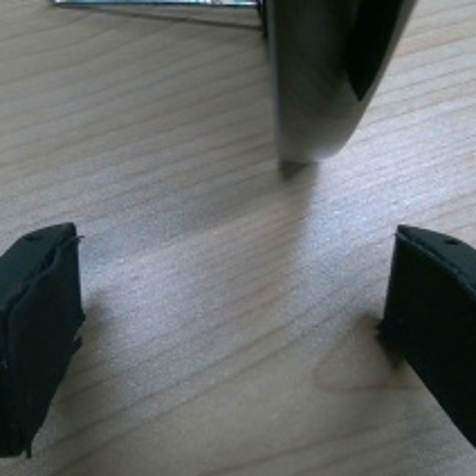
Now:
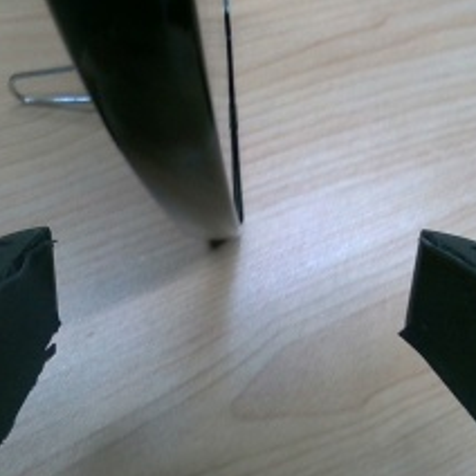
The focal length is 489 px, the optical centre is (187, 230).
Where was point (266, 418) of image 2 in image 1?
[357, 390]
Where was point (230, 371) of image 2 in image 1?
[310, 330]
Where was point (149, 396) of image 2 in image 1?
[209, 356]
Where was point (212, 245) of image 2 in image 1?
[284, 176]
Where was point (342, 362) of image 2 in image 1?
hidden
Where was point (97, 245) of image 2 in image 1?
[143, 172]
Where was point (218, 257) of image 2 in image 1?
[293, 189]
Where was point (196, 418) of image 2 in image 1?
[269, 386]
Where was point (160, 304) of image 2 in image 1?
[222, 244]
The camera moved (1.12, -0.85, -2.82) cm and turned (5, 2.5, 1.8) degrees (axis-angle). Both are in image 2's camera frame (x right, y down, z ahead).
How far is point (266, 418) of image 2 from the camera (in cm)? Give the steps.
In image 1: (357, 390)
Lens distortion: small
With the camera's turn undone = (357, 390) rotated by (-5, -2.5, -1.8) degrees = (344, 431)
Disparity in x = 344 - 266 = 78 px
Pixels from centre = 344 - 187 = 157 px
Depth = (focal length * move right - pixels from centre * move ahead) / disparity = (489 * 1.12 - 157 * (-2.82)) / 78 = (547.68 - (-442.74)) / 78 = 990.42 / 78 = 12.7 cm
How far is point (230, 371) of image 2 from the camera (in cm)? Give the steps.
In image 1: (310, 330)
Lens distortion: small
With the camera's turn undone = (310, 330) rotated by (-5, -2.5, -1.8) degrees = (294, 370)
Disparity in x = 294 - 230 = 64 px
Pixels from centre = 294 - 187 = 107 px
Depth = (focal length * move right - pixels from centre * move ahead) / disparity = (489 * 1.12 - 107 * (-2.82)) / 64 = (547.68 - (-301.74)) / 64 = 849.42 / 64 = 13.3 cm
